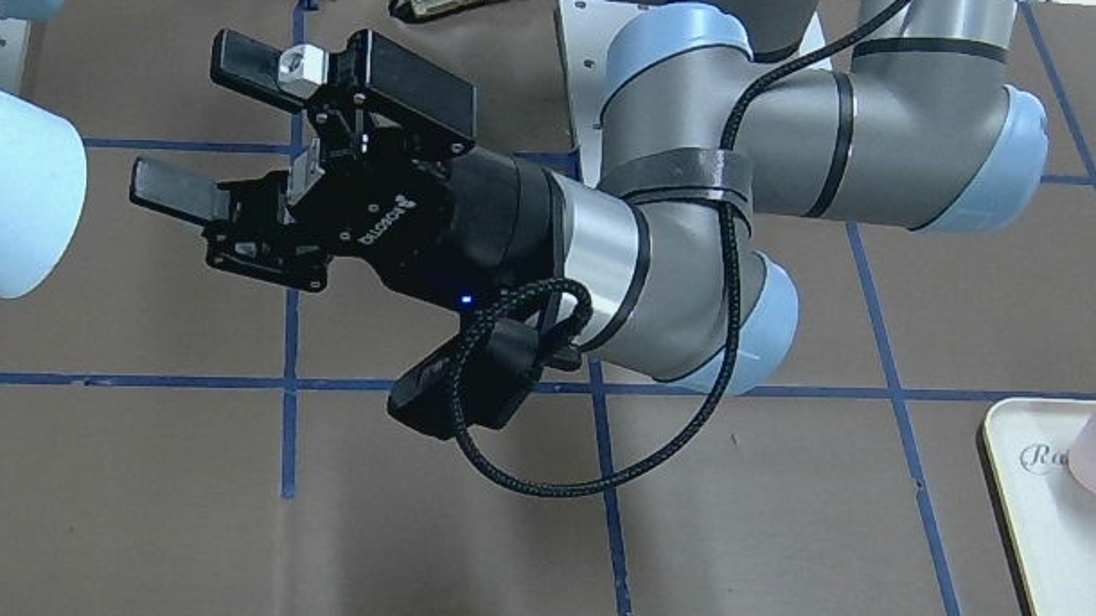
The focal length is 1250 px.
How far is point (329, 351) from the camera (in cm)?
98.8
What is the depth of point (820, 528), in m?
0.929
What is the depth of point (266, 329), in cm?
99.4
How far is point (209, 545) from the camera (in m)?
0.900
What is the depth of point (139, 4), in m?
1.165
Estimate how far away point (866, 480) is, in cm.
94.5
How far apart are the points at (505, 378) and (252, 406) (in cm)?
46.0
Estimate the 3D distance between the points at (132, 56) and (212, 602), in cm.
55.6
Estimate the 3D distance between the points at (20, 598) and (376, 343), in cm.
33.7
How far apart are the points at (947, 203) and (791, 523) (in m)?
0.339
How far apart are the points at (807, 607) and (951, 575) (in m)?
0.113
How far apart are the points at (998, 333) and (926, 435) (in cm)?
13.2
